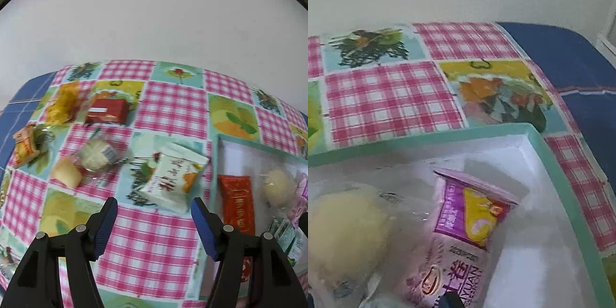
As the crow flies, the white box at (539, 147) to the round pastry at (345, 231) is 17.8 cm.
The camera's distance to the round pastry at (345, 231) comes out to 16.6 cm.
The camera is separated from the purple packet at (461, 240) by 17.4 cm.
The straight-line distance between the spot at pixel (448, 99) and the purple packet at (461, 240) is 17.0 cm.
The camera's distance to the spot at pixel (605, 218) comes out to 26.5 cm.
